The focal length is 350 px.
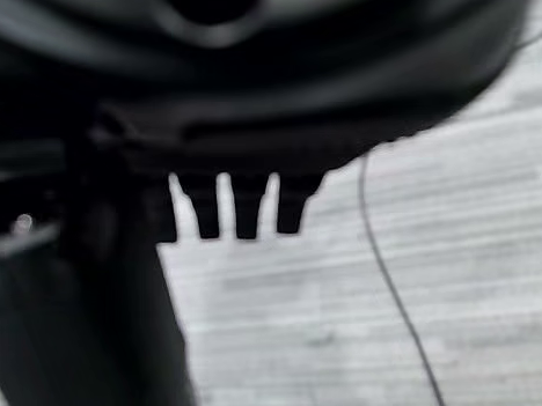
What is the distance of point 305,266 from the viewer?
0.595 meters

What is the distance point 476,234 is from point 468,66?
1.924ft

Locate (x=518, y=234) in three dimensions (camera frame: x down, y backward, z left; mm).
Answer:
(49, -551, -368)

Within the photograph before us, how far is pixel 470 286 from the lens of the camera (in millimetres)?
539

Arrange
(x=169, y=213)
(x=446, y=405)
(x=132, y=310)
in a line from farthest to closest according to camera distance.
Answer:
(x=446, y=405) → (x=169, y=213) → (x=132, y=310)

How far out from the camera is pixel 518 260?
539mm

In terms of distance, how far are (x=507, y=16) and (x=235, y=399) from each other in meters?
0.615

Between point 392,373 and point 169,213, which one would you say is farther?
point 392,373

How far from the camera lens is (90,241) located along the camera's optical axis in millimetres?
48

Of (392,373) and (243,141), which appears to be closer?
(243,141)

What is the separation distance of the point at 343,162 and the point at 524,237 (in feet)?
1.949

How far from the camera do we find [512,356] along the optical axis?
0.498m

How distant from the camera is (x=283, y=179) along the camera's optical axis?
0.139 meters

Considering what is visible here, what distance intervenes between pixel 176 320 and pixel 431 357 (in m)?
0.553

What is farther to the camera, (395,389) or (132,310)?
(395,389)

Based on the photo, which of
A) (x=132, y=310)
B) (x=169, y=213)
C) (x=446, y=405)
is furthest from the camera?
(x=446, y=405)

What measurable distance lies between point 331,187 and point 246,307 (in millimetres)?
260

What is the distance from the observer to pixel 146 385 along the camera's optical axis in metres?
0.057

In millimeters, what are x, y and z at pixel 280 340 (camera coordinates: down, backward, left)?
(229, -561, -16)

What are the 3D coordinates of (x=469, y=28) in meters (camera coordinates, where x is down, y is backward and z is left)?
(-0.023, -0.051, -0.026)

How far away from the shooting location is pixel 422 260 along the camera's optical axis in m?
0.565

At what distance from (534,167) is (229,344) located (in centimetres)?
56.1

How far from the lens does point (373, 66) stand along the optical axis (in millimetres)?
51
